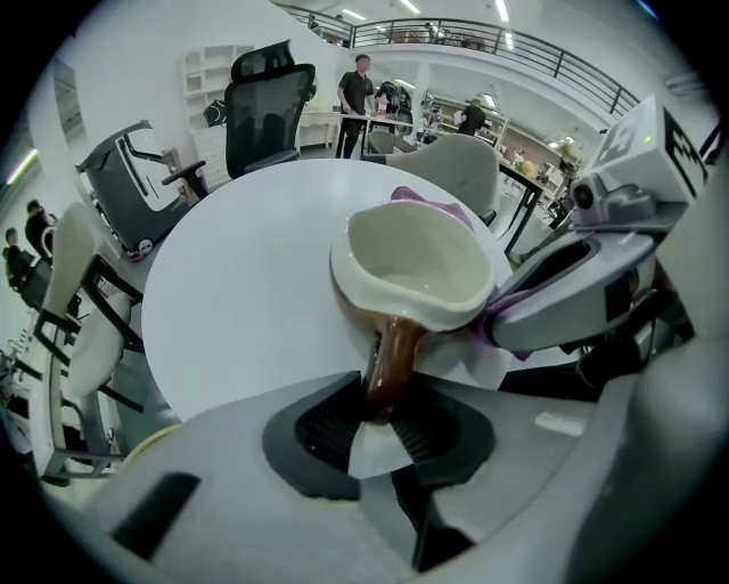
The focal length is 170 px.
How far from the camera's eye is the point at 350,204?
10.73 inches

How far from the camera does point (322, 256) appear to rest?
204 millimetres

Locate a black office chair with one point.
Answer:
(268, 102)

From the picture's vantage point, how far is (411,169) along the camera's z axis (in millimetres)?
618

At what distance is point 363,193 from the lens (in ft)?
0.972

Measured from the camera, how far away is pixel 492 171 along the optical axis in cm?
45.8

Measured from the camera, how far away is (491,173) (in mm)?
461

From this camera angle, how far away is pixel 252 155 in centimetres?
63.0

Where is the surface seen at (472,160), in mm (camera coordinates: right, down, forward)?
(371, -480, 500)

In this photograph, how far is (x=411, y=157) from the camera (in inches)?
23.65
